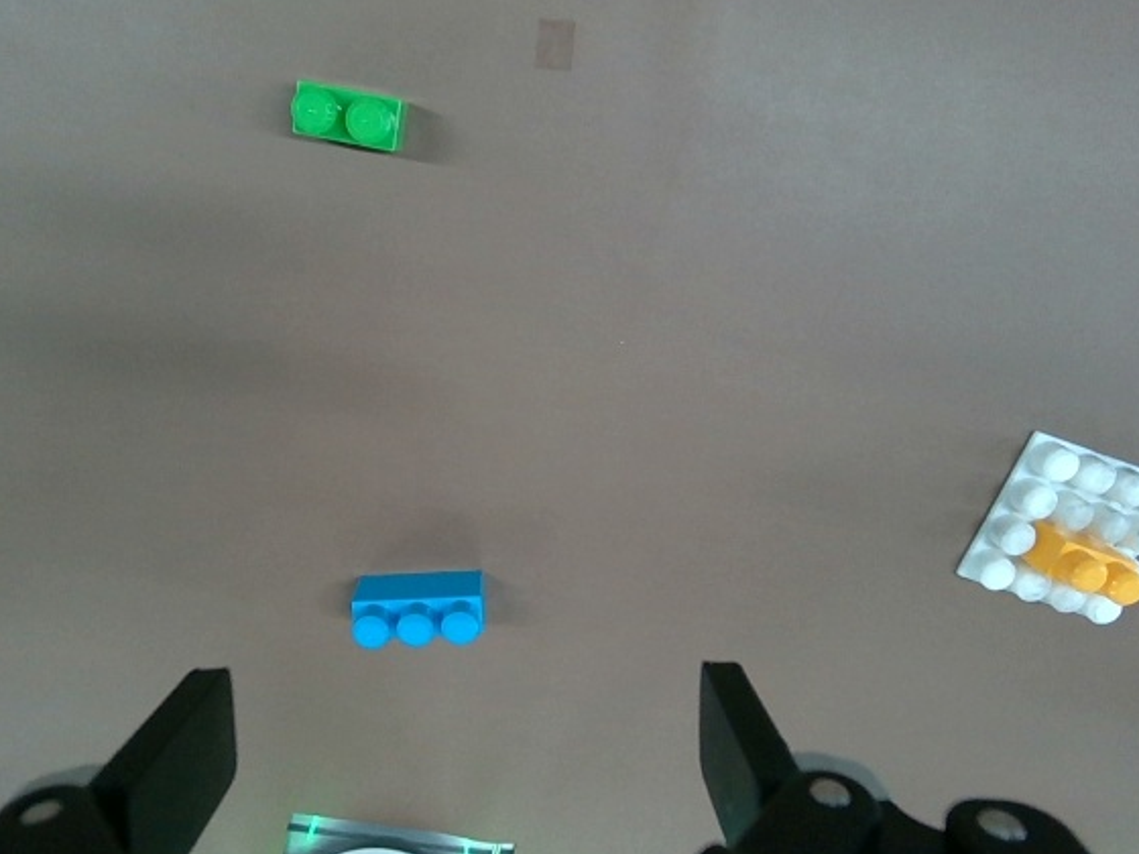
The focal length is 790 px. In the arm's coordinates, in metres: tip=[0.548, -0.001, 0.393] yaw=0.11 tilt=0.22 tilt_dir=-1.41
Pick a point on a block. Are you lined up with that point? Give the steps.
Block: pixel (413, 606)
Spot straight below the gripper: (498, 296)
Offset right in the image: about -0.067 m
Offset up in the image: about -0.220 m
Image right, in the arm's axes = (cos(yaw), sin(yaw)) = (cos(0.11), sin(0.11)) = (0.994, 0.110)
Image up, in the arm's axes = (-sin(yaw), cos(yaw)) = (-0.110, 0.994)
Move = offset right * image right + offset up * image up = -0.067 * (0.994, 0.110) + (-0.220) * (-0.110, 0.994) = (-0.042, -0.226) m
New position = tip + move = (0.548, -0.001) + (-0.042, -0.226) = (0.506, -0.227) m
Distance to move = sqrt((-0.042)^2 + (-0.226)^2) = 0.230 m
Lined up (within 0.02 m)? 0.230 >= 0.02, so no
